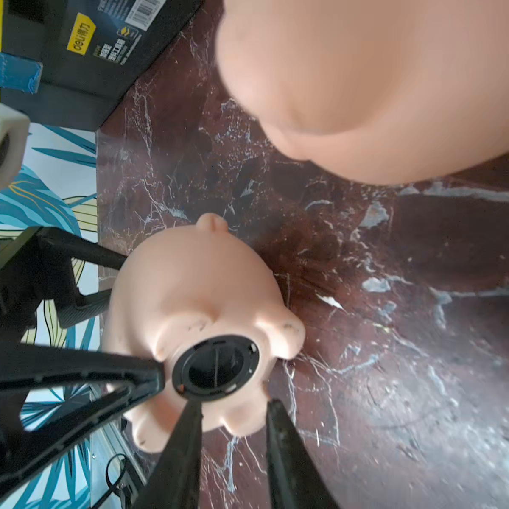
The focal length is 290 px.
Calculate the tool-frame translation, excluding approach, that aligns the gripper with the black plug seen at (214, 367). To center the black plug seen at (214, 367) on the tool axis, the gripper moves 9 mm to the left and 20 mm down.
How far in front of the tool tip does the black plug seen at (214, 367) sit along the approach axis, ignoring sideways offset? The black plug seen at (214, 367) lies ahead of the gripper tips, along the gripper axis, by 37 mm.
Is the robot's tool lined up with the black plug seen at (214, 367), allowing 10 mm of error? No.
